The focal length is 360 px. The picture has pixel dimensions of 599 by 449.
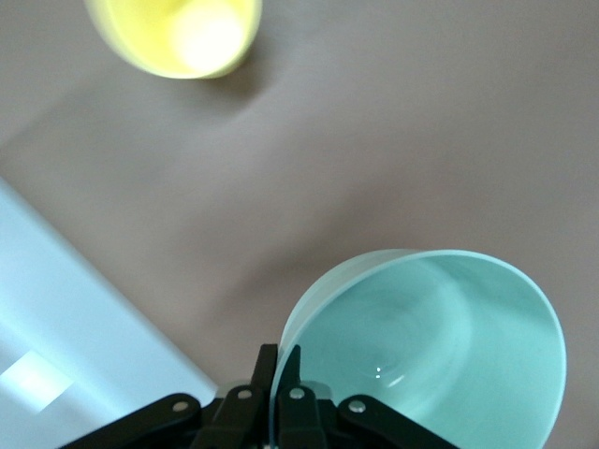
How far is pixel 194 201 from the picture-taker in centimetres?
28.6

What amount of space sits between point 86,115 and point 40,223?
0.094 meters

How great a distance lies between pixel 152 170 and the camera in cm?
27.6

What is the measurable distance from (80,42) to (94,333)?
226mm

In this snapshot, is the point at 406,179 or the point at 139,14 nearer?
the point at 139,14

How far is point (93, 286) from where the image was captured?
11.60 inches

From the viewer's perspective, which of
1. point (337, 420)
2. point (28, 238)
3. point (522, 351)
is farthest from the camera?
point (28, 238)

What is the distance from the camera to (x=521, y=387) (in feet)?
0.564

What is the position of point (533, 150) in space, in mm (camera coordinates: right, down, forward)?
(189, -64, 293)

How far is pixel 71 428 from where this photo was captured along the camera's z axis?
1.067 feet

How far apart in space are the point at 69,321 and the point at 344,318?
0.246 meters

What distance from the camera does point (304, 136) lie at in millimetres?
277

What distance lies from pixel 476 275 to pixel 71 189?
28.4 cm

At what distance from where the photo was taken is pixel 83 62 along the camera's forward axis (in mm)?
251

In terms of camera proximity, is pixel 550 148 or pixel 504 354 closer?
pixel 504 354

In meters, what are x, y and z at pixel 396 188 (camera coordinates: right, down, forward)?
(0.076, -0.033, 0.295)

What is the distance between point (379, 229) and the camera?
305 millimetres

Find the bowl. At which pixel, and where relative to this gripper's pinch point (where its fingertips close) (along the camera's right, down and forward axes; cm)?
(441, 355), offset (8.6, 0.8, 3.3)
